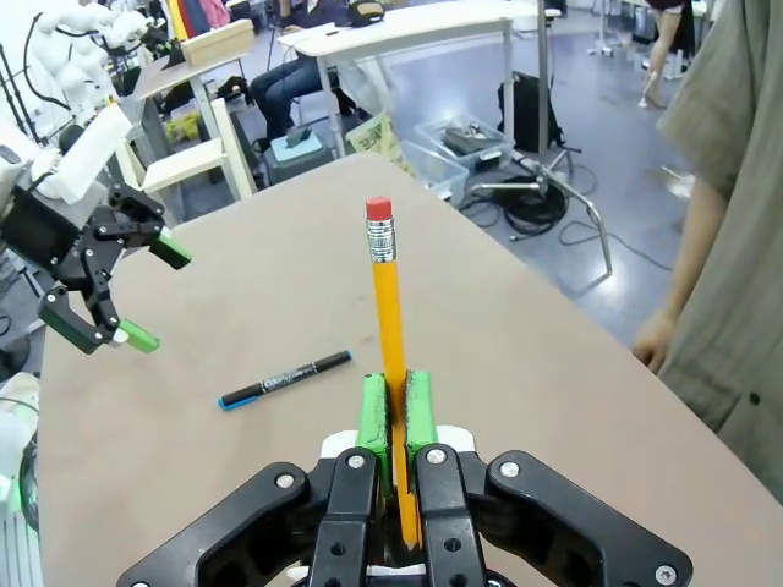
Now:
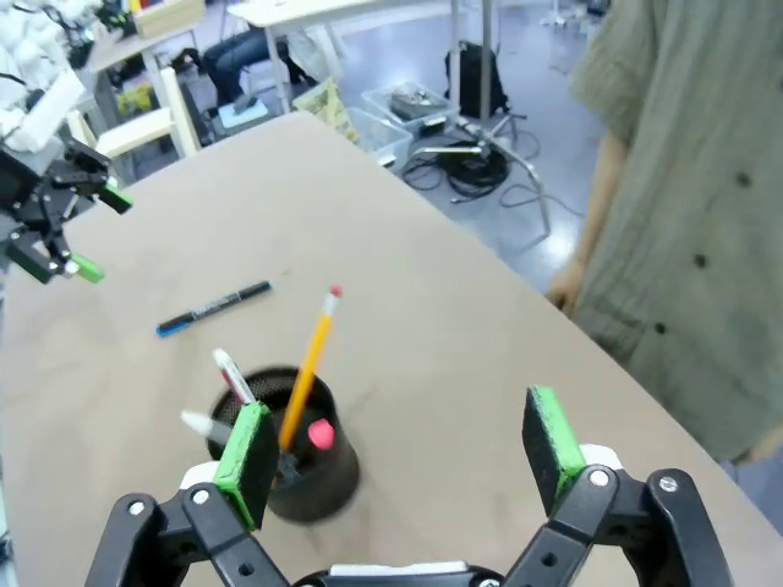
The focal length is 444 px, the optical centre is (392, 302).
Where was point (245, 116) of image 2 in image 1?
[299, 150]
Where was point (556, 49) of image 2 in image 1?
[604, 79]
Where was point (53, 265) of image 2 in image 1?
[98, 335]
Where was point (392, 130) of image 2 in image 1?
[447, 165]
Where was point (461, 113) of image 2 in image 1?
[516, 146]
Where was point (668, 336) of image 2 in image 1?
[762, 407]
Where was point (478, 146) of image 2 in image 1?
[536, 181]
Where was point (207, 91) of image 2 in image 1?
[256, 120]
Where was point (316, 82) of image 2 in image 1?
[368, 114]
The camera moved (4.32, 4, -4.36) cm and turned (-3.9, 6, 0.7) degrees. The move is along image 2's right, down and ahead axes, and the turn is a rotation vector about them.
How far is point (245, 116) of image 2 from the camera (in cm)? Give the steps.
In image 1: (299, 150)
Lens distortion: too large to triangulate
Depth ≈ 159.3 cm
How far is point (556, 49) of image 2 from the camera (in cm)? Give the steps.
In image 1: (604, 79)
Lens distortion: too large to triangulate
Depth ≈ 320.7 cm
